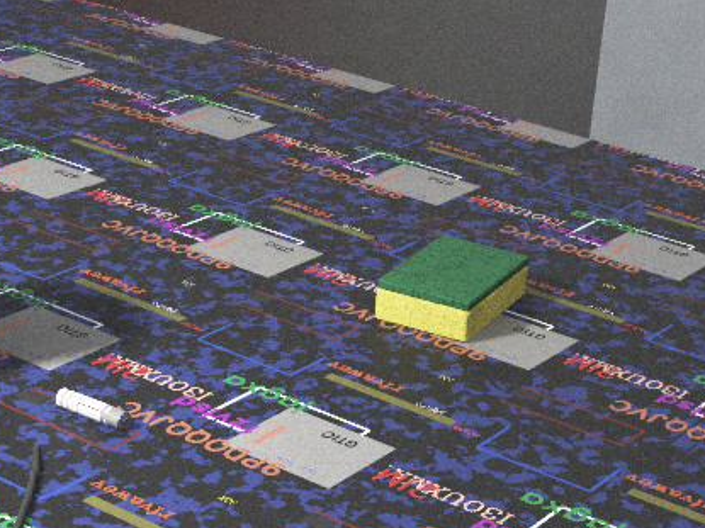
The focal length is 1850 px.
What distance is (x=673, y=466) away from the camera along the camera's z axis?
100.0 cm

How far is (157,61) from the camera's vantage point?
1.657m

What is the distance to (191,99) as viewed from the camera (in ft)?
5.118

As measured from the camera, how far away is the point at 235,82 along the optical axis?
161.6cm

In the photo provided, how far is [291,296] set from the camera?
1.181 meters

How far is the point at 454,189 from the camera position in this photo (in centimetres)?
139.6

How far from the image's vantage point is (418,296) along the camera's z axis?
1134mm

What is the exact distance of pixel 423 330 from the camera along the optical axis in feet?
3.740

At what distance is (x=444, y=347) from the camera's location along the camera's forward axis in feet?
3.688
